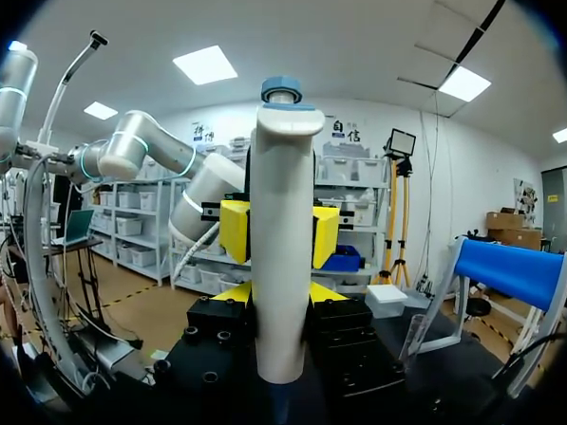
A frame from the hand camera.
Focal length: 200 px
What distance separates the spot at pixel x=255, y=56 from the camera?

1.60m.

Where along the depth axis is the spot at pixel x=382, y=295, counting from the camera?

0.52m.

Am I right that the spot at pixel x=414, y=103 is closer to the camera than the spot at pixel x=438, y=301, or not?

No.

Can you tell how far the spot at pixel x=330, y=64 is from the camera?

1.67m.

